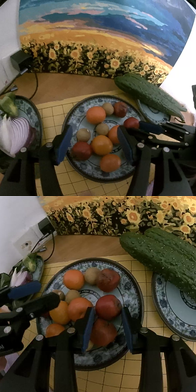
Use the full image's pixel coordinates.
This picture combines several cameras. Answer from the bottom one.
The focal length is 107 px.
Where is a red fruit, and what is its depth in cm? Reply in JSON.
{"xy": [108, 307], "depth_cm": 11.2}
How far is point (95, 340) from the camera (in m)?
0.106
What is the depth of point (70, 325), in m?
0.144
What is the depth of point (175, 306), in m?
0.121
